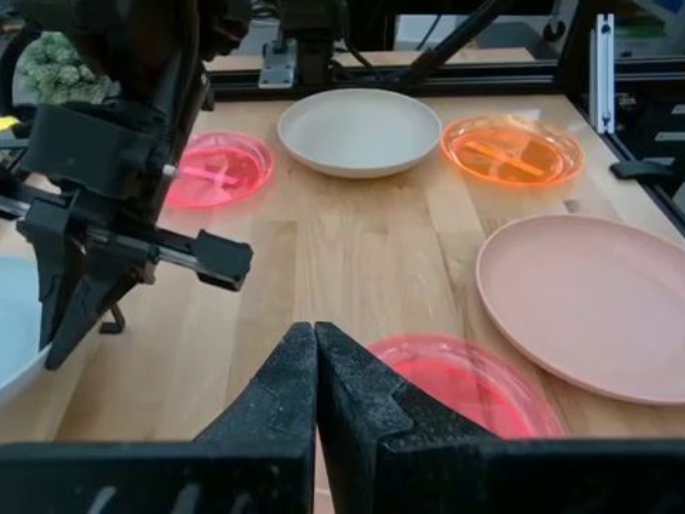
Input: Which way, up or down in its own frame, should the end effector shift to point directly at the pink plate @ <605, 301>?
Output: Down.
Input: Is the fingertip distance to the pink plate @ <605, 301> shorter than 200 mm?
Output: No.
